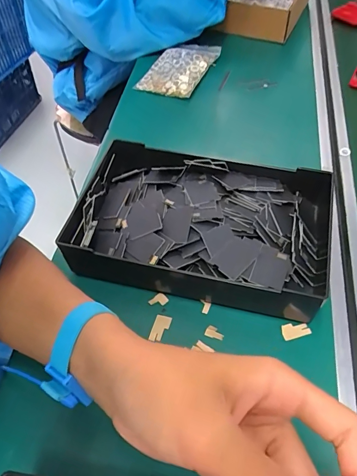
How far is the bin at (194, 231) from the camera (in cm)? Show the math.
Edge pixels: (62, 227), (328, 279)
True size ≈ 29.2 cm
Size in the image = sqrt((328 - 62)^2 + (279 - 227)^2) = 271 px
Focal length ≈ 360 px
Depth = focal length * true size / size in the image = 360 * 29.2 / 271 = 38.8 cm
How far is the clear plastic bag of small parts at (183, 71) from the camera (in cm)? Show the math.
Edge pixels: (134, 88), (221, 46)
True size ≈ 15.8 cm
Size in the image = sqrt((221 - 134)^2 + (88 - 46)^2) = 97 px
Depth = focal length * true size / size in the image = 360 * 15.8 / 97 = 58.6 cm
